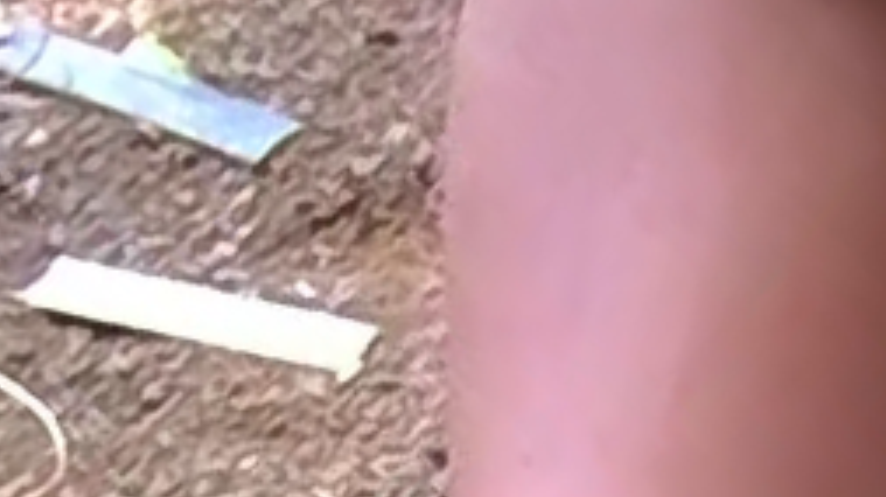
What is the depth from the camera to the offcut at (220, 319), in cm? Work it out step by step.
Edges: (35, 278), (366, 355)
True size across the view ≈ 11.6 cm
Size in the image = √((366 - 35)² + (355 - 278)²) = 340 px
Focal length ≈ 2010 px
Distance = focal length × true size / size in the image = 2010 × 11.6 / 340 = 68.6 cm
